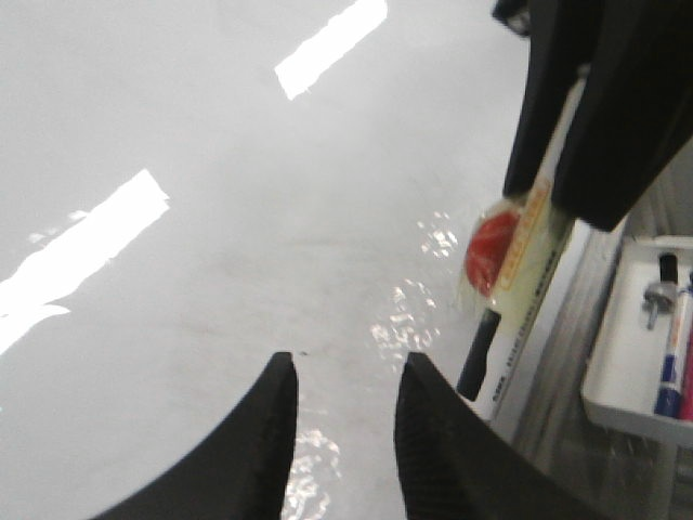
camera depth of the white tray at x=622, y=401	42.1 cm
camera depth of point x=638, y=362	44.9 cm
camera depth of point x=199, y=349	22.8 cm
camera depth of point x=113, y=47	30.3 cm
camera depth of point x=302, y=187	29.2 cm
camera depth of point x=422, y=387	9.5 cm
